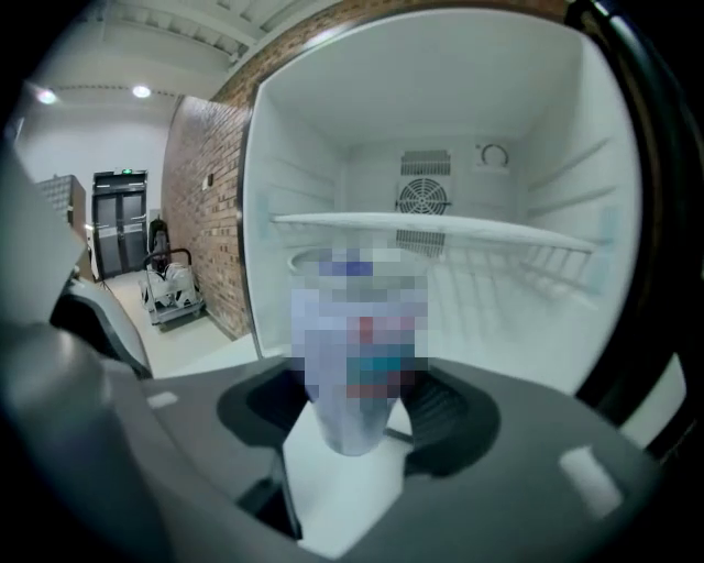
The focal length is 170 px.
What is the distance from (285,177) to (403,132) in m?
0.227

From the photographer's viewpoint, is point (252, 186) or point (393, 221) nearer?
point (393, 221)

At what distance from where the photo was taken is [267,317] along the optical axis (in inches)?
9.43

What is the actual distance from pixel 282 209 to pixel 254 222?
4.8cm

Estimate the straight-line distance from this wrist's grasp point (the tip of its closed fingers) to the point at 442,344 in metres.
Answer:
0.284

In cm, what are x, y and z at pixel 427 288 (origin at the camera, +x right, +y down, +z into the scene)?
(13.3, 2.2, 28.4)

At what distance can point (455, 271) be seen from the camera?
0.272 meters

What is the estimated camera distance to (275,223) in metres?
0.221

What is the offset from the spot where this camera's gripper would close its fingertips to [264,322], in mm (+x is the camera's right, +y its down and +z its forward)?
(-133, 20, 129)

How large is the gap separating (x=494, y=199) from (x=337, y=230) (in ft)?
0.993

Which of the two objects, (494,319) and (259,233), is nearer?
(259,233)

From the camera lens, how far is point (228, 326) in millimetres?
1291

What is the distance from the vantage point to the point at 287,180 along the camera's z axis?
0.720 ft

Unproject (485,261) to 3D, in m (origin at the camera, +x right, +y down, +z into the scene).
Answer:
(0.229, -0.027, 0.243)

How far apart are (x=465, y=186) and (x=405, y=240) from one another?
0.146 metres

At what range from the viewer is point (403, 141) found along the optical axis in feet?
0.839

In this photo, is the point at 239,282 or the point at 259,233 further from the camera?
the point at 239,282

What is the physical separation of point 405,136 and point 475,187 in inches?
6.24

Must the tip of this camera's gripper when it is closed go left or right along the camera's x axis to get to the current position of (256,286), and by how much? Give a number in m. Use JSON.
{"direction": "left", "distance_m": 0.131}

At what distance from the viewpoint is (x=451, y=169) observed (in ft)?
0.767

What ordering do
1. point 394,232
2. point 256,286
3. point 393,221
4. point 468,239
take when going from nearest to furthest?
point 393,221
point 256,286
point 468,239
point 394,232

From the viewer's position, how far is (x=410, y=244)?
303mm

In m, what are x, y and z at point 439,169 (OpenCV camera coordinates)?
(0.151, -0.188, 0.243)

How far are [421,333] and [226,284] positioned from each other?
139.7cm

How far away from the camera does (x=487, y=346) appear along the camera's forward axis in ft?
0.832

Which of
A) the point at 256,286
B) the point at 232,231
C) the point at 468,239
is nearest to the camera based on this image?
the point at 256,286

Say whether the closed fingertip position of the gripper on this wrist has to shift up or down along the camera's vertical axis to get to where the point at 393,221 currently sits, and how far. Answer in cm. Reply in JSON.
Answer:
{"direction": "up", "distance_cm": 10.3}
